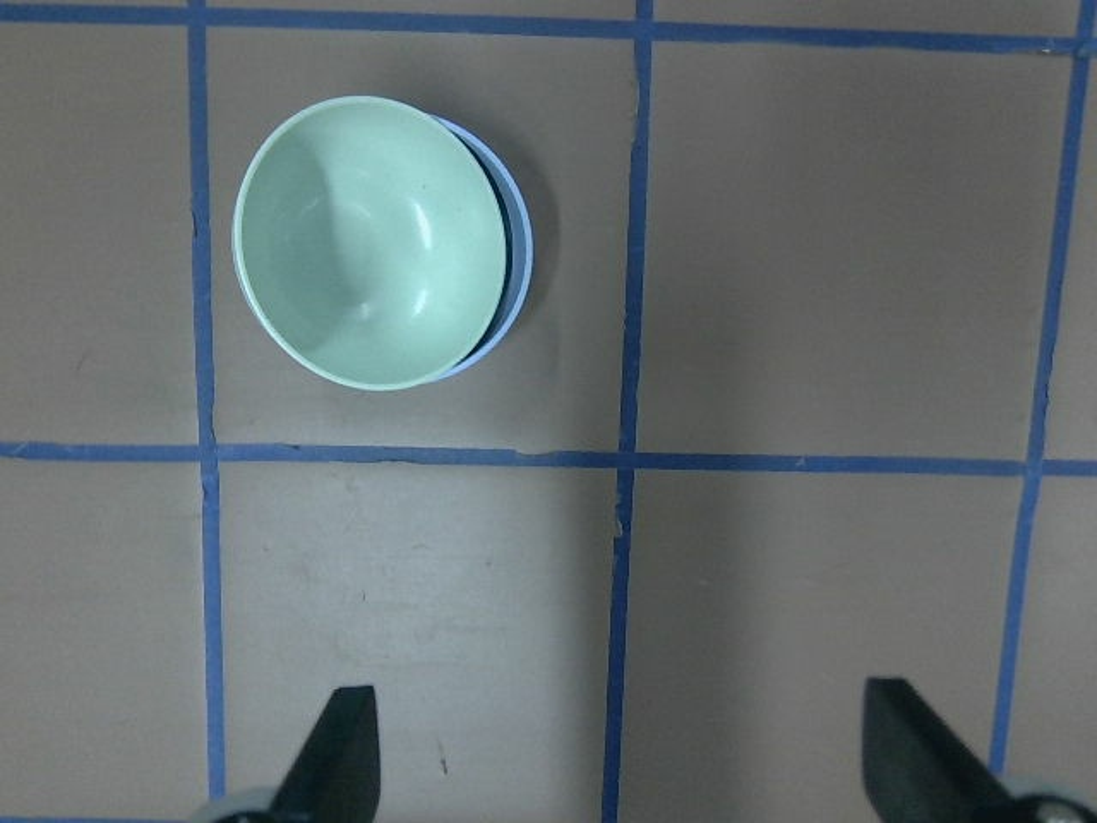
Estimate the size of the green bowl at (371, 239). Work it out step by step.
True size ≈ 13.4 cm
Opposite edges: (369, 98), (369, 388)
Size in pixels = 388 - 98 = 290 px
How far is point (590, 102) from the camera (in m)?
0.437
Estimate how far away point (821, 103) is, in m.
0.440
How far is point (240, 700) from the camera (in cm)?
48.0
